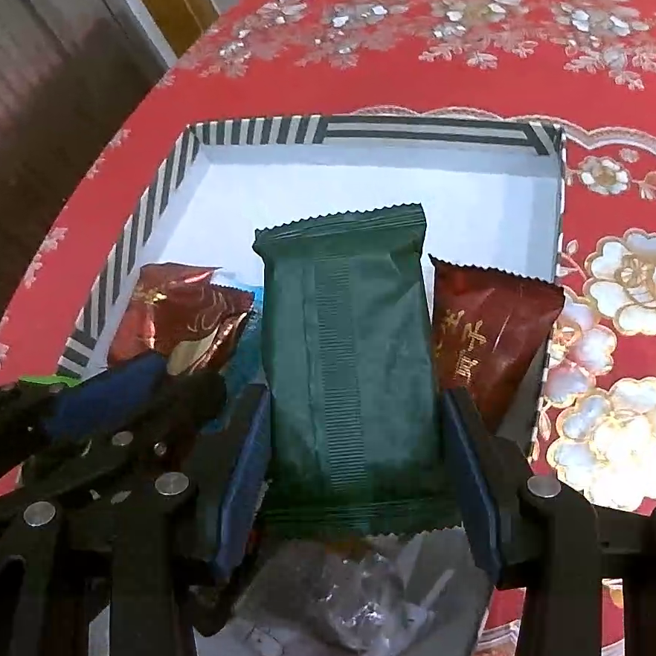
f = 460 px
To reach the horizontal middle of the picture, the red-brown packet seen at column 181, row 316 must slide right.
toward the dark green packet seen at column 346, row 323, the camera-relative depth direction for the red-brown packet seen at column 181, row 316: closer
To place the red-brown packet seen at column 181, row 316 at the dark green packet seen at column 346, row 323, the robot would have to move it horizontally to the right in the image.
